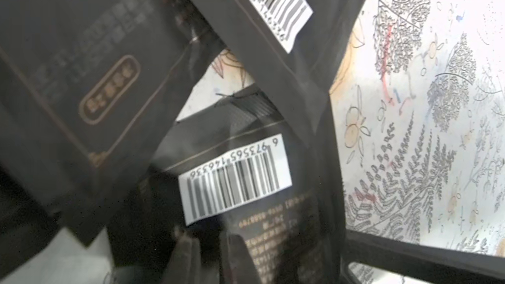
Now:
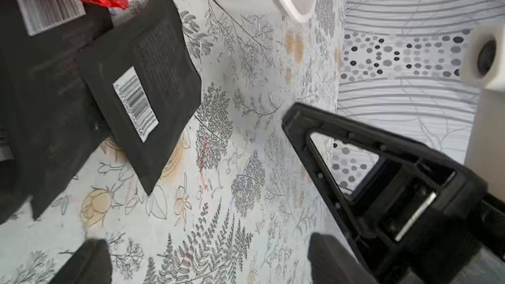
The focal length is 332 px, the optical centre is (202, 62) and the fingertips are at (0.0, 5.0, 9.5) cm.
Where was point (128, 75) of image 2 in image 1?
out of view
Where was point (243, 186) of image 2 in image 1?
[444, 89]
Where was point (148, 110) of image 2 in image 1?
out of view
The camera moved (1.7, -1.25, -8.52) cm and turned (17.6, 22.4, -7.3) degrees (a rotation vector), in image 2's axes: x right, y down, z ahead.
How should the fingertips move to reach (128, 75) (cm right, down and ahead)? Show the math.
In image 1: out of view, so can't triangulate
Depth ≈ 17.1 cm
Right of the camera = (x − centre x) × depth / focal length = (128 − 202) × 17.1 / 332 = -3.8 cm
Down from the camera = (y − centre y) × depth / focal length = (75 − 62) × 17.1 / 332 = 0.7 cm
From the fingertips = (right, down, depth) − fingertips = (-3.8, 0.7, 17.1) − (0.0, 5.0, 9.5) = (-3.8, -4.3, 7.6) cm
If I closed now, would that point be between the fingertips? no
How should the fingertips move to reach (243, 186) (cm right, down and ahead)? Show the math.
In image 1: (444, 89)
Lens distortion: small
Corrected for the turn = (444, 89) rotated by (-17.6, -22.4, 7.3) degrees = (283, 205)
Shift in x = 283 − 243 = 40 px
Pixels from centre = 283 − 202 = 81 px
Depth = (focal length × move right − pixels from centre × move ahead) / shift = (332 × 1.7 − 81 × (-8.52)) / 40 = (564.4 − (-690.12)) / 40 = 1254.52 / 40 = 31.4 cm
Right of the camera ≈ 3.8 cm
Down from the camera ≈ 11.0 cm
From the fingertips = (right, down, depth) − fingertips = (3.8, 11.0, 31.4) − (0.0, 5.0, 9.5) = (3.8, 6.0, 21.9) cm
If I closed now, would that point be between the fingertips? no
